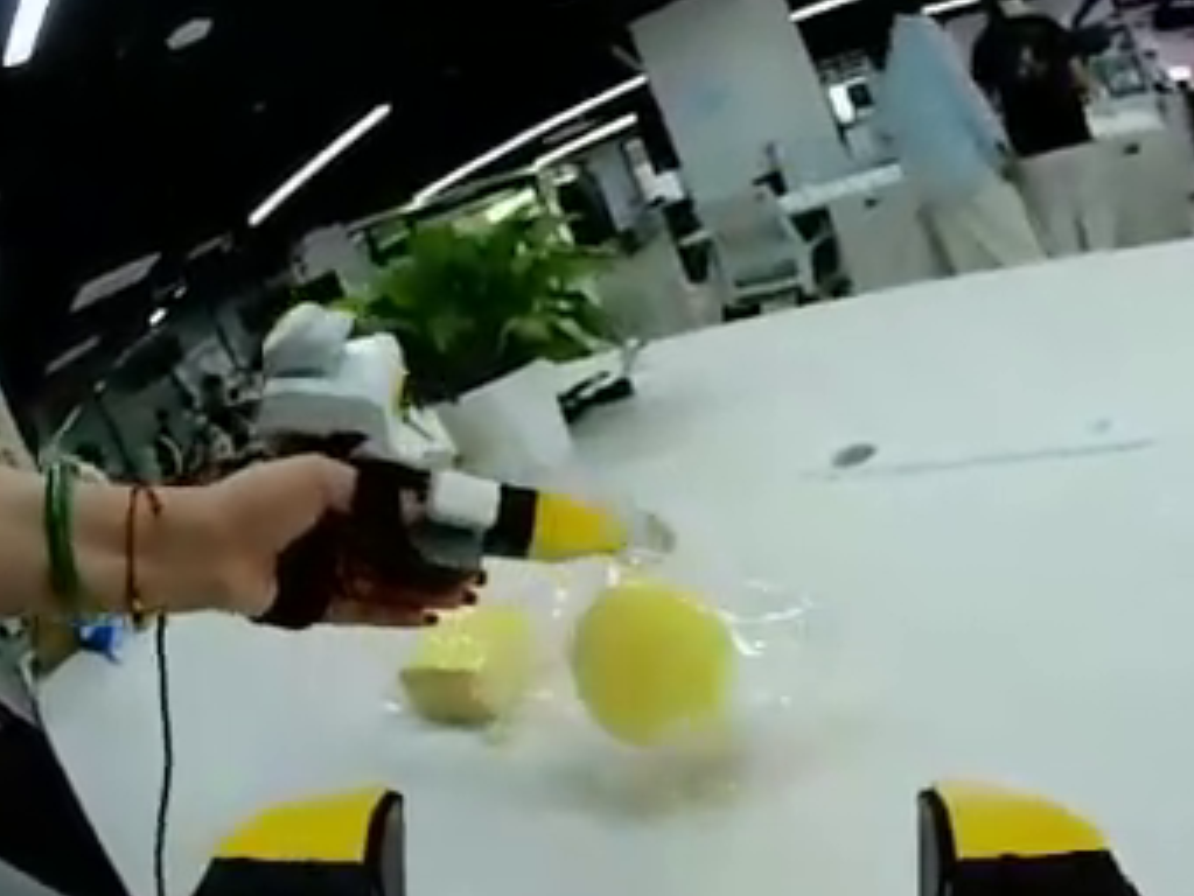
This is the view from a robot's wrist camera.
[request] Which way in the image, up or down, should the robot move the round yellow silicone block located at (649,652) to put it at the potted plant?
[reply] up
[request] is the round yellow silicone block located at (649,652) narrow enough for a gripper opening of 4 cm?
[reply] no
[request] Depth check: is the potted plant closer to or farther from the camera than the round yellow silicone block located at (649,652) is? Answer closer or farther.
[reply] farther
